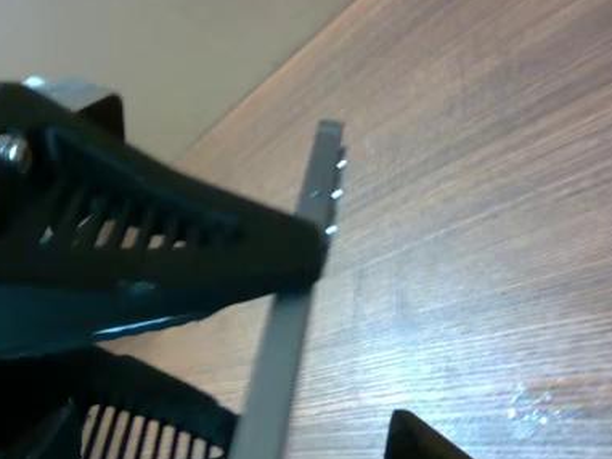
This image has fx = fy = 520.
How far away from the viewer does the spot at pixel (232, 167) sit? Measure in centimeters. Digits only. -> 59.1
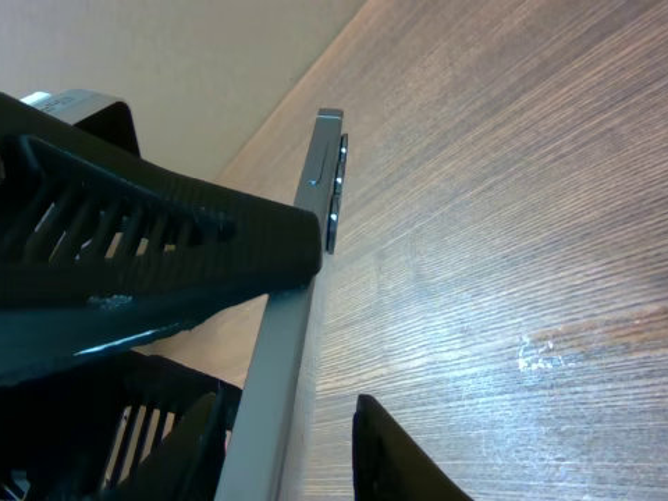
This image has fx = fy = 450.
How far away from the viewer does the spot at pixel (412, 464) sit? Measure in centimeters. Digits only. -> 6.6
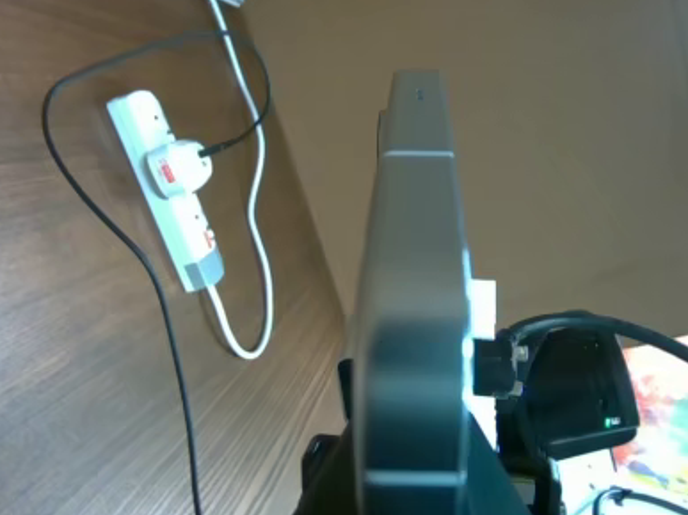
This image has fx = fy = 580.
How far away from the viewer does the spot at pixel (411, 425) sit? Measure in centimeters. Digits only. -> 5.9
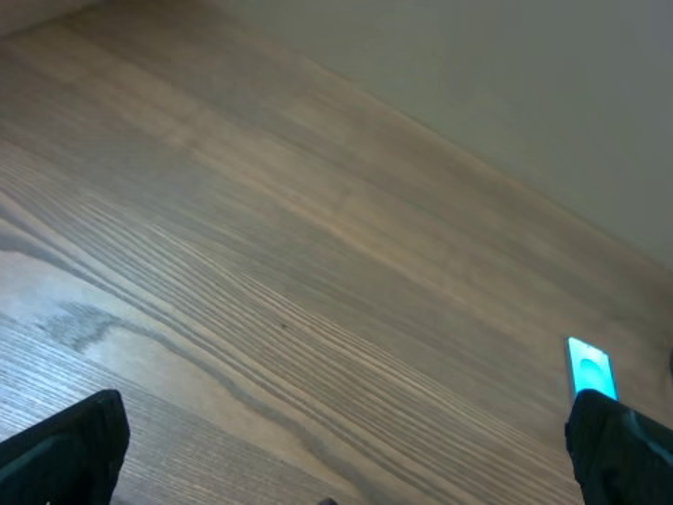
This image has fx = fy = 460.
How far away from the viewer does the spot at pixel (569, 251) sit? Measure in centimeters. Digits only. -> 76.5
